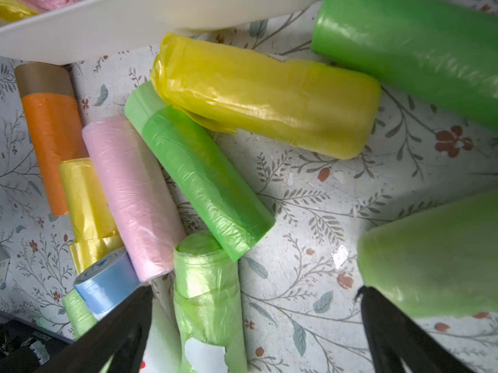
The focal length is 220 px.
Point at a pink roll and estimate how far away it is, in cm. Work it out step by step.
Location: (142, 206)
Opposite edges: (107, 118), (168, 272)
Span in the image = sqrt((168 - 107)^2 + (272 - 118)^2) = 166 px
Physical span ≈ 13.1 cm
Depth = focal length * physical span / span in the image = 220 * 13.1 / 166 = 17.4 cm
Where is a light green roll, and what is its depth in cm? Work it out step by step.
Location: (206, 287)
Opposite edges: (174, 306), (240, 300)
Span in the image = sqrt((240 - 174)^2 + (306 - 300)^2) = 66 px
Physical span ≈ 5.2 cm
Depth = focal length * physical span / span in the image = 220 * 5.2 / 66 = 17.3 cm
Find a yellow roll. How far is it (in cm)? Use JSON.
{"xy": [307, 104], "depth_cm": 12.3}
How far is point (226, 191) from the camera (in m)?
0.156
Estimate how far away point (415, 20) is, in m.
0.108
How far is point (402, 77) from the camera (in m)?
0.118
